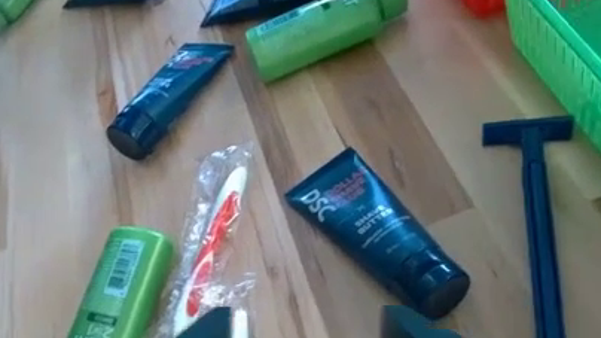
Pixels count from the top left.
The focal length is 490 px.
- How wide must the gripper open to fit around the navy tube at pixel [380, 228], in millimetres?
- Roughly 33 millimetres.
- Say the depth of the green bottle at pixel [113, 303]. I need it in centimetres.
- Roughly 23.7 centimetres.
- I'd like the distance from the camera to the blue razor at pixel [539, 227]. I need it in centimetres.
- About 20.3 centimetres from the camera.
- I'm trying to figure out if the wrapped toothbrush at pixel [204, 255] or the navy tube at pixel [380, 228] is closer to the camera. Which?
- Looks like the navy tube.
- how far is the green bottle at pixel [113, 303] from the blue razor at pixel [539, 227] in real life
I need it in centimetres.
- Just about 19.6 centimetres.
